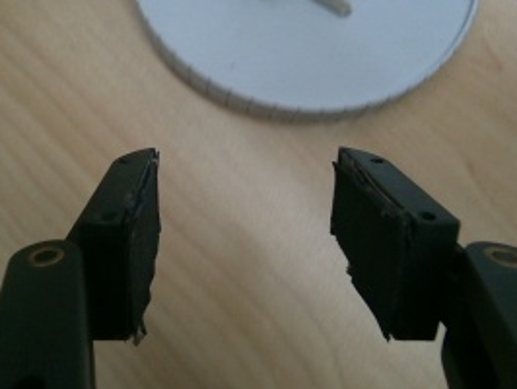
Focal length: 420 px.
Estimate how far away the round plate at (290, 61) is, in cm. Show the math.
Physical span: about 15.2 cm
Edges: (146, 20), (471, 20)
Apparent span = 471 - 146 = 325 px
Depth = focal length * physical span / apparent span = 420 * 15.2 / 325 = 19.6 cm
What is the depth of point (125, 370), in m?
0.165
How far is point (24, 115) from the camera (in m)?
0.189
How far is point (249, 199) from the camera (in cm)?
18.2
